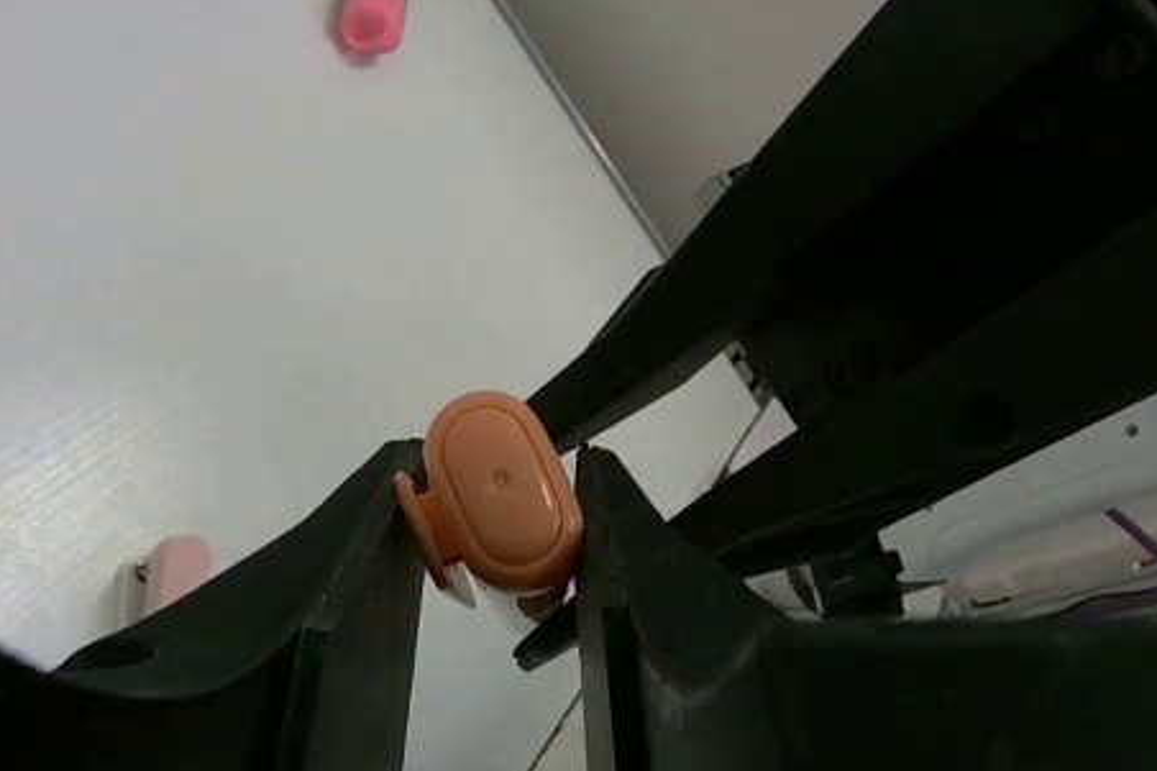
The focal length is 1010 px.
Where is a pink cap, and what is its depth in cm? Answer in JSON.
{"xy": [377, 8], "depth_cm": 67.6}
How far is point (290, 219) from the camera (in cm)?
59.1
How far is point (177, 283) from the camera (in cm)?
51.7
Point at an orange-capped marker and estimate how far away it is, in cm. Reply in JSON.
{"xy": [502, 518], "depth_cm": 12.3}
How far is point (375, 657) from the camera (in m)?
0.10
